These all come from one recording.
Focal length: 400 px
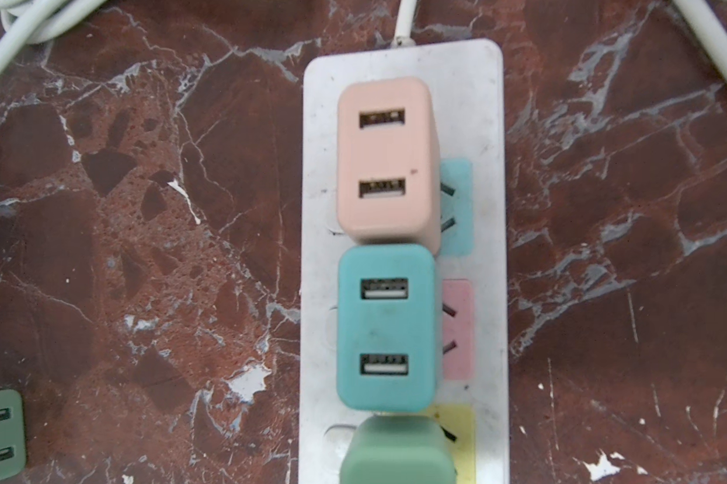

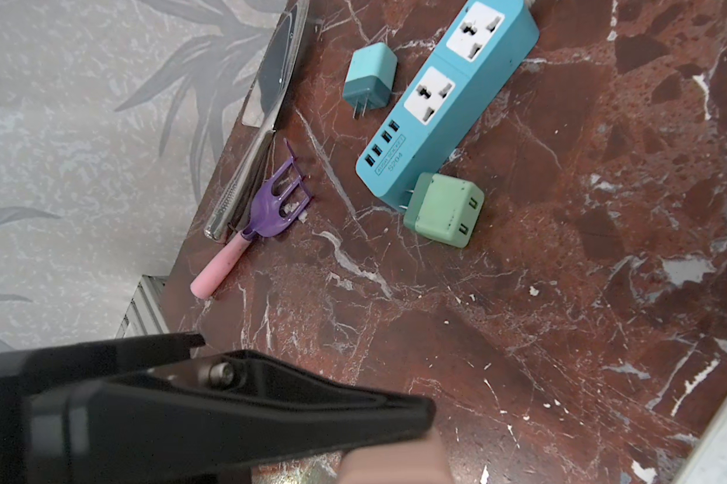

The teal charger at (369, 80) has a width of 4.5 centimeters.
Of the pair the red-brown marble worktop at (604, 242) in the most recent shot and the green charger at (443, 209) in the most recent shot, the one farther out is the green charger.
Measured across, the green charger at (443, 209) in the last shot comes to 5.1 centimeters.
